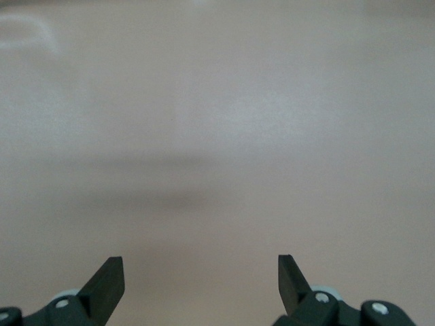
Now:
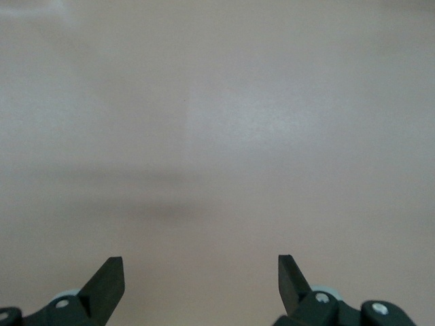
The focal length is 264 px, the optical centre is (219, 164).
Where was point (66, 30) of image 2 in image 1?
[53, 57]
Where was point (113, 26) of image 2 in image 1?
[98, 51]
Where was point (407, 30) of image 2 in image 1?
[392, 38]
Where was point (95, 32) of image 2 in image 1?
[81, 57]
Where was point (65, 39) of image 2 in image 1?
[53, 66]
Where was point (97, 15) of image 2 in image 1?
[82, 40]
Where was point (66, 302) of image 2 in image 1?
on the gripper
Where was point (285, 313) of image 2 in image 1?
on the gripper
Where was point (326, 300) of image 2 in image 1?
on the gripper
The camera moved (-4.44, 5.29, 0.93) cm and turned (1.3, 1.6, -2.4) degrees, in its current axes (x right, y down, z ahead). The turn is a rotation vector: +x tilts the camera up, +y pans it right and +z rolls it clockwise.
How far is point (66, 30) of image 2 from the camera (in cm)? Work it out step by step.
Same point in image 1: (53, 57)
Lens distortion: small
With the camera's turn undone = (53, 57) rotated by (-1.3, -1.6, 2.4) degrees = (49, 55)
Disparity in y = 55 − 30 = 25 px
Pixels from centre = 55 − 164 = -109 px
Depth = (focal length × move down − pixels from centre × move ahead) / disparity = (264 × 5.29 − (-109) × 0.93) / 25 = (1396.56 − (-101.37)) / 25 = 1497.93 / 25 = 59.9 cm
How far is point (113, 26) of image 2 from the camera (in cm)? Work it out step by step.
Same point in image 1: (98, 51)
Lens distortion: small
With the camera's turn undone = (98, 51) rotated by (-1.3, -1.6, 2.4) degrees = (95, 51)
Disparity in y = 51 − 26 = 25 px
Pixels from centre = 51 − 164 = -113 px
Depth = (focal length × move down − pixels from centre × move ahead) / disparity = (264 × 5.29 − (-113) × 0.93) / 25 = (1396.56 − (-105.09)) / 25 = 1501.65 / 25 = 60.1 cm
